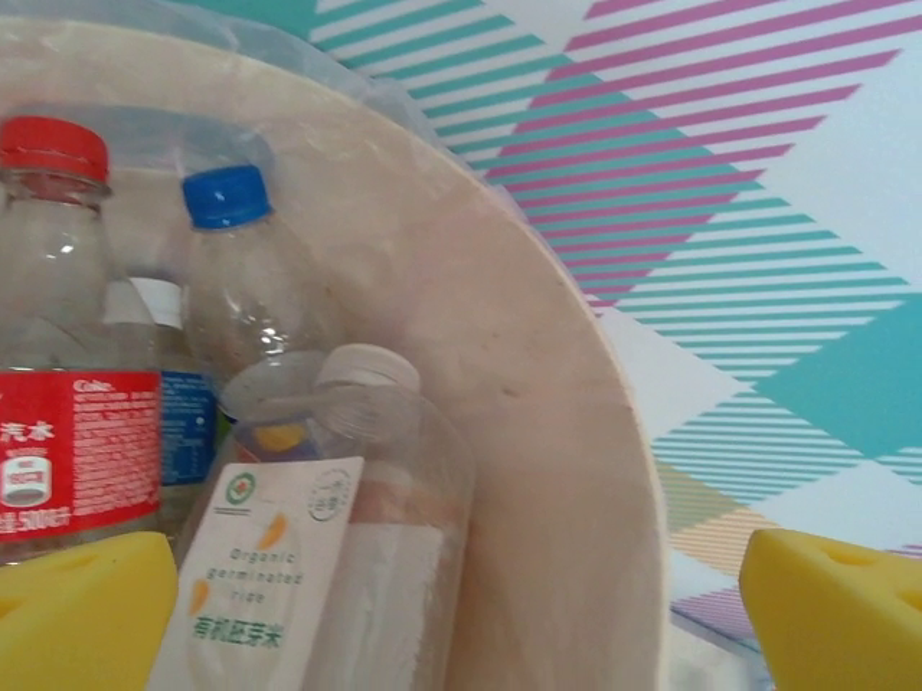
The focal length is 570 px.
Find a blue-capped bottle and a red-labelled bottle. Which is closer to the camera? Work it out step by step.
Blue-capped bottle: at (261, 315), depth ≈ 23.2 cm
Red-labelled bottle: at (78, 373), depth ≈ 16.2 cm
Depths: 16.2 < 23.2
Closer to the camera: red-labelled bottle
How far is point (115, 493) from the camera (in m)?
0.165
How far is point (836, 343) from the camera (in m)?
0.258
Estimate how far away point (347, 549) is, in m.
0.163
